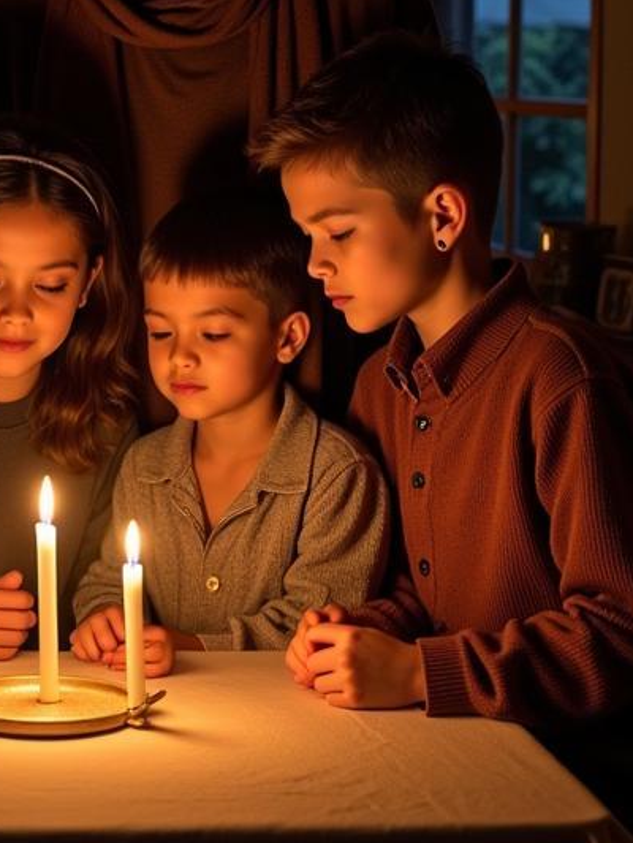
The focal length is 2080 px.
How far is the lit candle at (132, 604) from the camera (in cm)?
172.6
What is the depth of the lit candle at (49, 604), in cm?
175.1
